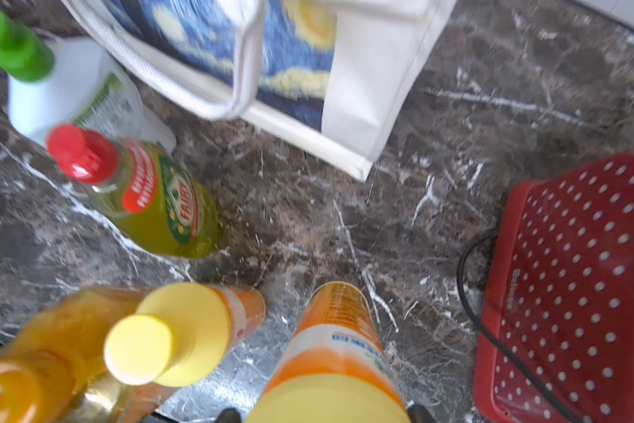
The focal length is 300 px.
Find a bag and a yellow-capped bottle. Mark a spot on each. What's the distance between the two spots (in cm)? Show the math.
Bag: pixel (317, 51), depth ≈ 23.1 cm
Yellow-capped bottle: pixel (168, 344), depth ≈ 12.9 cm
Difference across the image ≈ 19.0 cm
Depth difference = 23.1 - 12.9 = 10.2 cm
Straight-line distance = √(difference across the image² + depth difference²) = √(19.0² + 10.2²) = 21.6 cm
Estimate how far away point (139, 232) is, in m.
0.235
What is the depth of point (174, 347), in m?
0.131
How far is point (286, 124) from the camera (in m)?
0.367
